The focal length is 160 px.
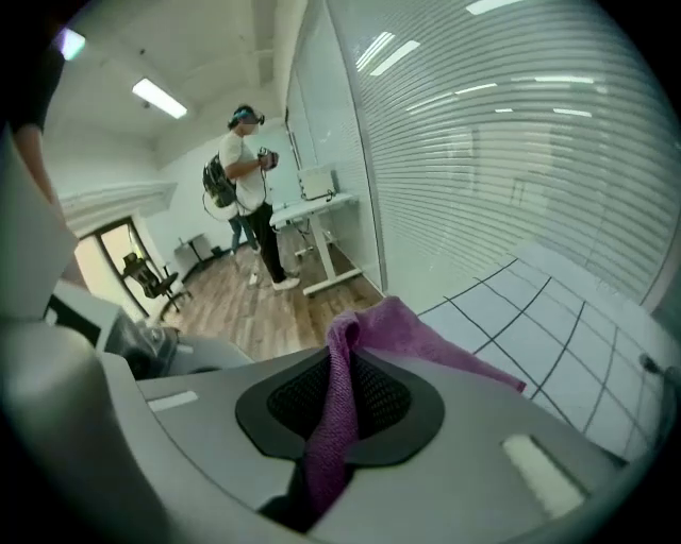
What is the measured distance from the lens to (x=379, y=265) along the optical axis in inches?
44.75

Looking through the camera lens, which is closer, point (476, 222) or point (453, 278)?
point (476, 222)

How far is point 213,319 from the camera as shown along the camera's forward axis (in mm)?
1565

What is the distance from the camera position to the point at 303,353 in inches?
3.70

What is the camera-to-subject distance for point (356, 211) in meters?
1.167

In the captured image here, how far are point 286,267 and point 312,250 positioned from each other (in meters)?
0.477

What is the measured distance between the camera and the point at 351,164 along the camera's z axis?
0.945m

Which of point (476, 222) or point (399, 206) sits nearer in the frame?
point (476, 222)

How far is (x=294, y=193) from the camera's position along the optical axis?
343.9 cm

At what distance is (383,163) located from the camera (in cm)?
68.9

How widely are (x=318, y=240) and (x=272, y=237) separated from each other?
2.047 feet

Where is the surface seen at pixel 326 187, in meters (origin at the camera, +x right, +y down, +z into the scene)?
(-0.145, -0.730, 1.354)

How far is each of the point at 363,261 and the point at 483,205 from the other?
3.677 ft

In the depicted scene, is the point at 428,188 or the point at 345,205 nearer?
the point at 428,188

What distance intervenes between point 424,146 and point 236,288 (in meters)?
2.454

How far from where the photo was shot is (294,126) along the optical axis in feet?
6.965

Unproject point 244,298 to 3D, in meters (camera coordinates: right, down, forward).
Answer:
(-1.199, 0.361, 1.775)
